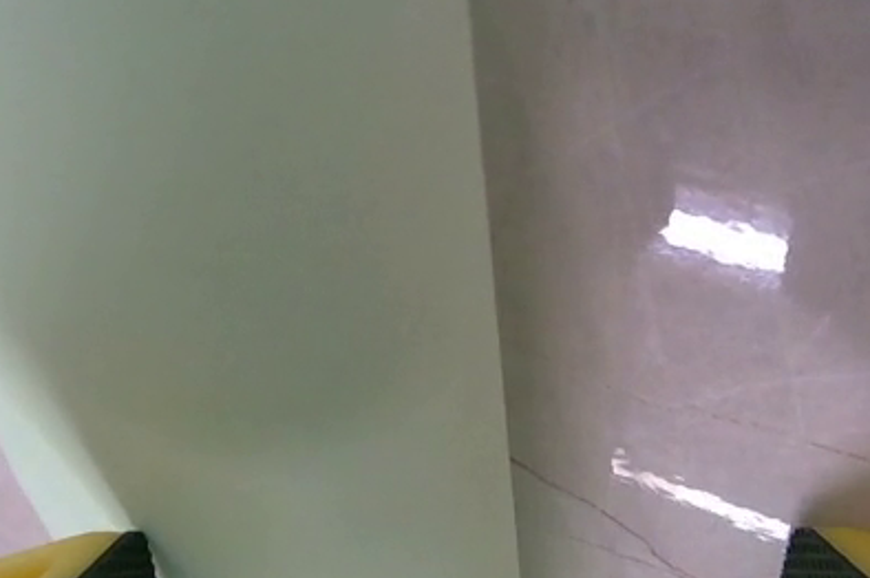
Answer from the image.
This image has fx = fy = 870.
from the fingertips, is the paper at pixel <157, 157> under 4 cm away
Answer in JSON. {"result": false}
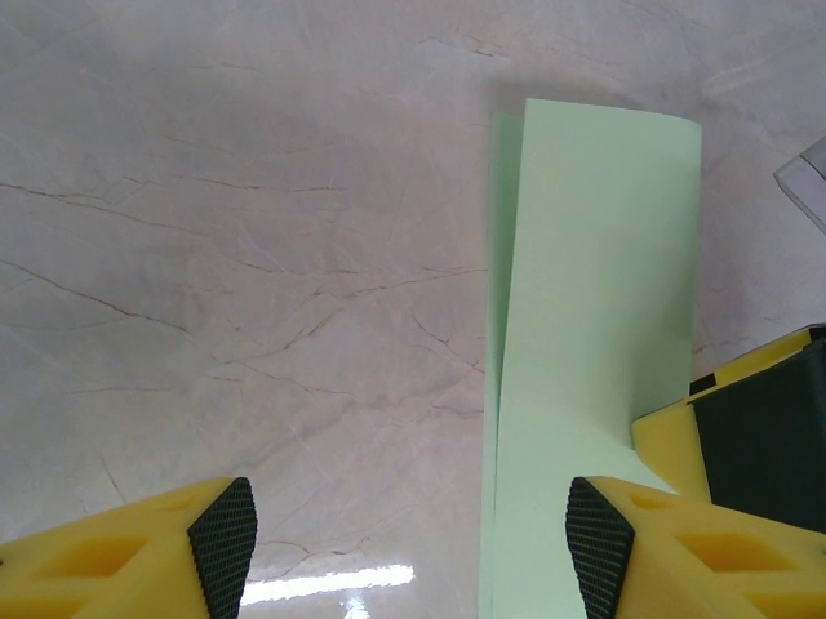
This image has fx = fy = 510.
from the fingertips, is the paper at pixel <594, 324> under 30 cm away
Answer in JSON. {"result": true}
